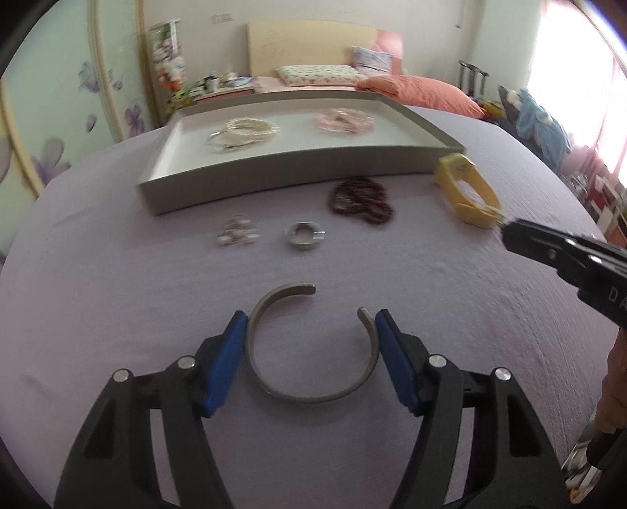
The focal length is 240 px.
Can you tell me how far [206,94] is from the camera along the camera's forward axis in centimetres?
137.0

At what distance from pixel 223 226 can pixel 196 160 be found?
4.50 inches

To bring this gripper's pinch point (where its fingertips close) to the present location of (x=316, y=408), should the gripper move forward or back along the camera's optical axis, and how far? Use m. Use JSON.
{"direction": "back", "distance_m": 0.032}

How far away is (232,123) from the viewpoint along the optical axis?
26.7cm

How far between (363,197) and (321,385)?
141 mm

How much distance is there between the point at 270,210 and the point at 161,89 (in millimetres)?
2090

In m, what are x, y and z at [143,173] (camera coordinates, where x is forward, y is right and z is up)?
(0.155, -0.140, 0.068)

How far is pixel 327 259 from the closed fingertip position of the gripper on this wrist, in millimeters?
41

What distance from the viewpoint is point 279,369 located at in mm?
110

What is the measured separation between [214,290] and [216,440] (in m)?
0.086

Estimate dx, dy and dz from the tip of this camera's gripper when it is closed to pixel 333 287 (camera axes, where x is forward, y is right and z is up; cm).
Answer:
(1.0, 1.2, 1.6)

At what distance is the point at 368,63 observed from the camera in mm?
1616

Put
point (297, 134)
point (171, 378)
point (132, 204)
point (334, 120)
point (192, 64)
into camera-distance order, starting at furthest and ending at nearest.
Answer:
point (192, 64) → point (334, 120) → point (297, 134) → point (132, 204) → point (171, 378)

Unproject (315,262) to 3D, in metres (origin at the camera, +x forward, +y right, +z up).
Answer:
(0.151, 0.002, -0.004)

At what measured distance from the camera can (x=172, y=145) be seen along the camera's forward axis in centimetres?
23.3

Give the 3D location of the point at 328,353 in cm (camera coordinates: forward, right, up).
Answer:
(11.6, 0.8, -5.0)

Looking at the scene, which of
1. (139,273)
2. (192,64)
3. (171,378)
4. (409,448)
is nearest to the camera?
(171,378)

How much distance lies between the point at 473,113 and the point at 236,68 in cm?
184.7

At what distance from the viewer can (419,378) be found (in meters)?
0.065

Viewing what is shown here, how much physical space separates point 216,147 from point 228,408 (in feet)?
0.829

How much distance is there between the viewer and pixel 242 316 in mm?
111

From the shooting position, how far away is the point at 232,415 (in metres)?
0.093

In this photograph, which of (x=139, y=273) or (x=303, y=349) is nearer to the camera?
(x=303, y=349)

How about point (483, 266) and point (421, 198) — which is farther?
point (421, 198)

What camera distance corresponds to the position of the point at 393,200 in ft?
0.636

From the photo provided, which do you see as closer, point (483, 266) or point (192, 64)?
point (483, 266)

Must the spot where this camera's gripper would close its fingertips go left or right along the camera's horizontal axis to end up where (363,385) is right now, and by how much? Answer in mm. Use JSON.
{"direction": "right", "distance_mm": 25}
